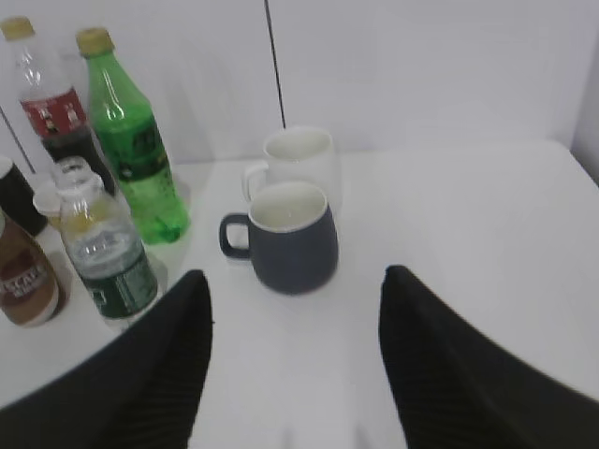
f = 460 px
- the cup at <296, 145> depth estimate: 55.2 cm
- the dark grey mug depth estimate: 40.4 cm
